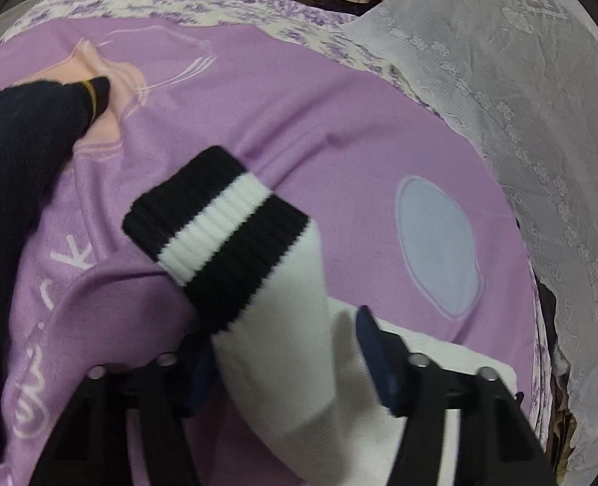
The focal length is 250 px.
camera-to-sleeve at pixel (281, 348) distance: 9 cm
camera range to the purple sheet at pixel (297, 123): 17 cm
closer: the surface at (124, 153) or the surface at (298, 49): The surface at (124, 153)
